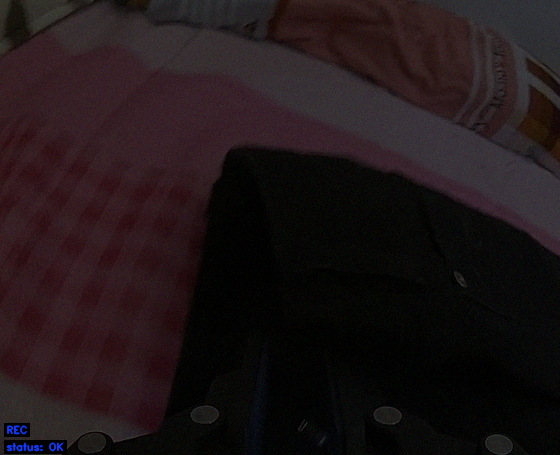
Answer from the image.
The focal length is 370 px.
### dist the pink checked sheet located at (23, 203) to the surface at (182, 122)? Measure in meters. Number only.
0.144

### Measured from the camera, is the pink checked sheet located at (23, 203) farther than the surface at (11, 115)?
No.

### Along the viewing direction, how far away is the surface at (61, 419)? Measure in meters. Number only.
0.132

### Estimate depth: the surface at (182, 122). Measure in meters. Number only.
0.283

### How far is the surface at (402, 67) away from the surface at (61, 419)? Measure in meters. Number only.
0.491

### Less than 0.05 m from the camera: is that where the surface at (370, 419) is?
No.

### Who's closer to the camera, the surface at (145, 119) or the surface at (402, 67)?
surface at (145, 119)

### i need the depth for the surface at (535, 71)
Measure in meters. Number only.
0.432

